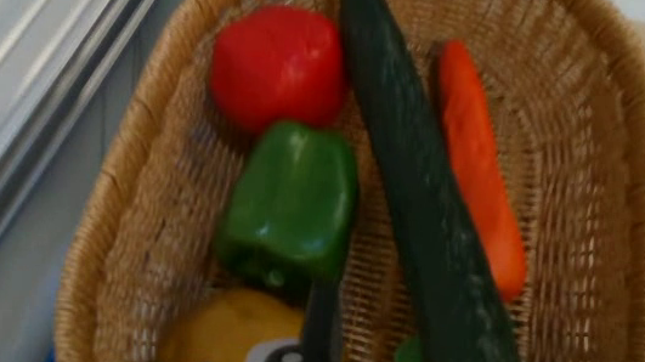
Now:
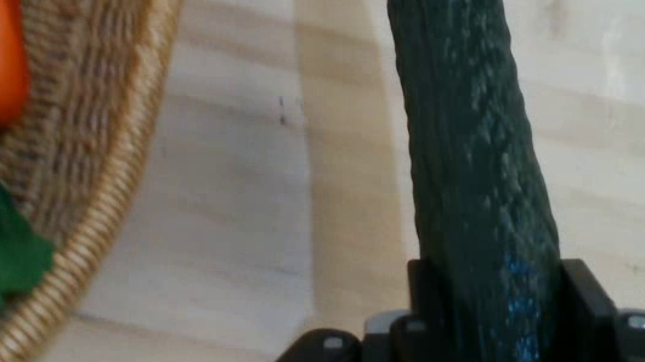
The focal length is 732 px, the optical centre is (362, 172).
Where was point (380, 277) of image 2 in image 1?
out of view
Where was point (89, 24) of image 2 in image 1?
[543, 224]
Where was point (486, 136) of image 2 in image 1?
out of view
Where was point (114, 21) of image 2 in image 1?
[563, 222]
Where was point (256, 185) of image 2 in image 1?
out of view
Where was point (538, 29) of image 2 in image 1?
out of view
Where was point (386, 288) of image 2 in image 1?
out of view
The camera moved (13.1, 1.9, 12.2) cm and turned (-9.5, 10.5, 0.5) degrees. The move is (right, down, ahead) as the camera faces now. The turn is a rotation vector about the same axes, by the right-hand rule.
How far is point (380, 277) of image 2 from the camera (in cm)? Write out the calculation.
In image 1: out of view, so can't triangulate
Estimated depth ≈ 27.6 cm
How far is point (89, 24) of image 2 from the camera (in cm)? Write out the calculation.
In image 1: (543, 224)
Lens distortion: small
With the camera's turn undone = (543, 224) rotated by (9.5, -10.5, -0.5) degrees = (405, 101)
Parallax in x = 405 − 89 = 316 px
Pixels from centre = 405 − 362 = 43 px
Depth = (focal length × move right − pixels from centre × move ahead) / parallax = (732 × 13.1 − 43 × 12.2) / 316 = (9589.2 − 524.6) / 316 = 9064.6 / 316 = 28.7 cm
